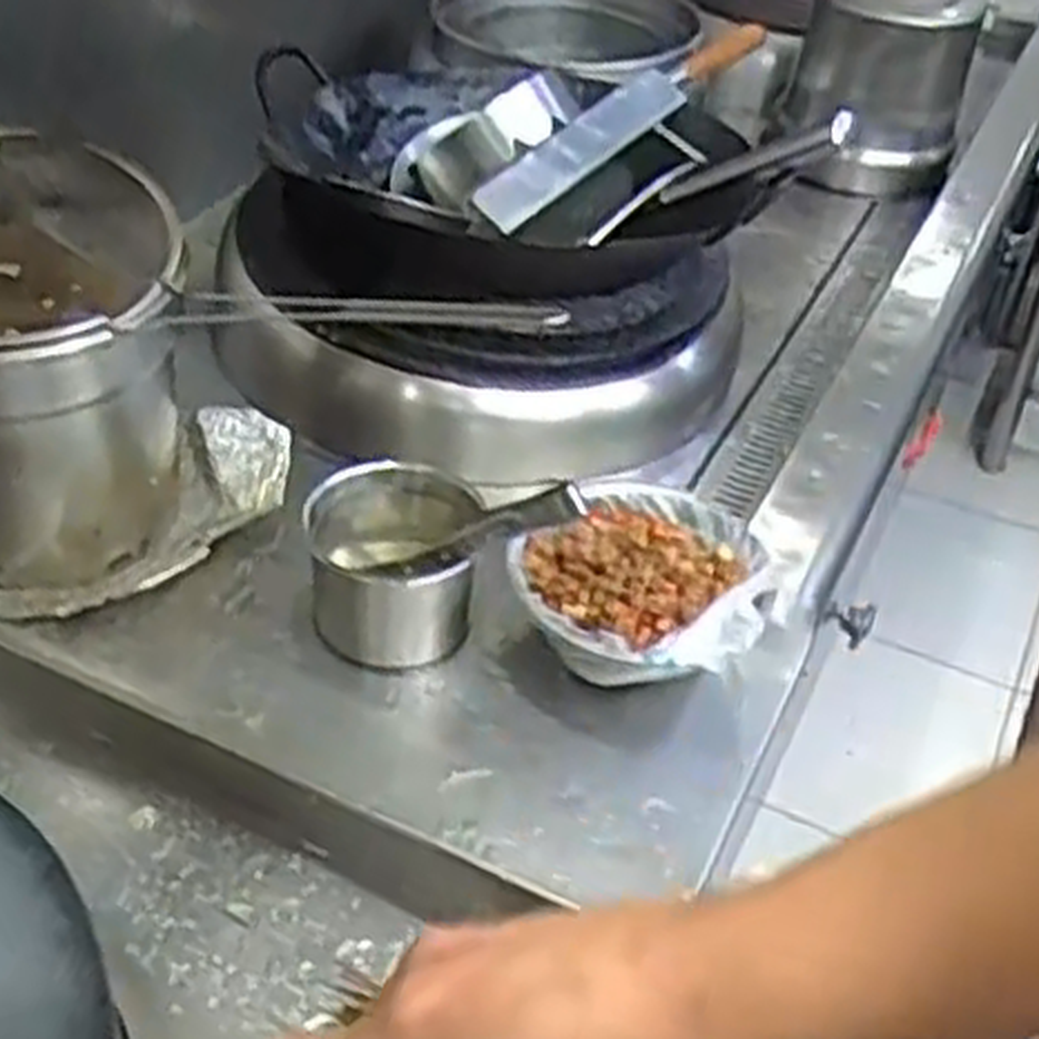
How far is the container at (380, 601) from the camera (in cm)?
90.6
